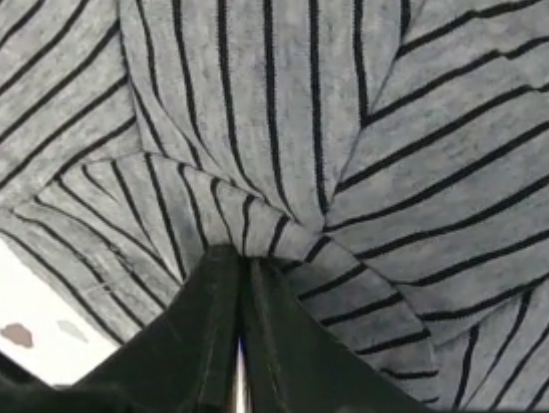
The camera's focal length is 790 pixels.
Measured from the camera, the surface at (141, 233) is 149 millimetres away.
The camera is separated from the surface at (45, 135) by 146 millimetres.
Between the surface at (49, 213) and the surface at (323, 219), the one that lies farther from the camera is the surface at (49, 213).
The z-distance from the camera to the surface at (545, 363) is 132 millimetres.
